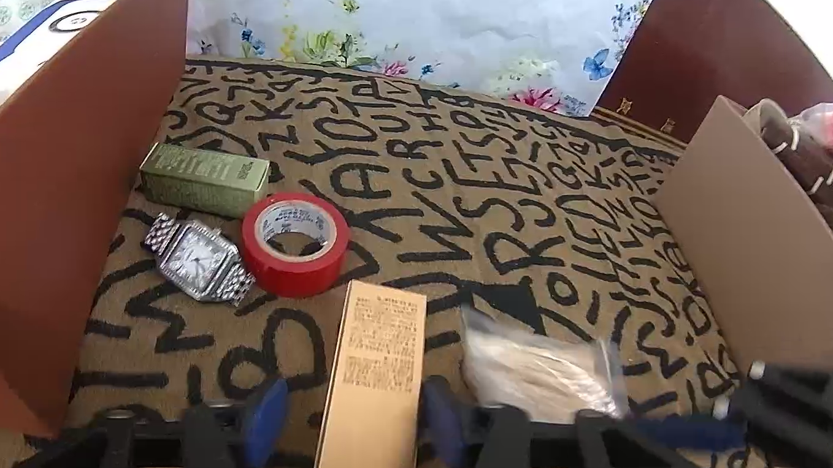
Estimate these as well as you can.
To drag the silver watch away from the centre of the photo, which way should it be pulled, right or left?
Left.
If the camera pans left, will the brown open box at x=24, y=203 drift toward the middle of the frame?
Yes.
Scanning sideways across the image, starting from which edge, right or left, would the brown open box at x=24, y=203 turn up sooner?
Left.
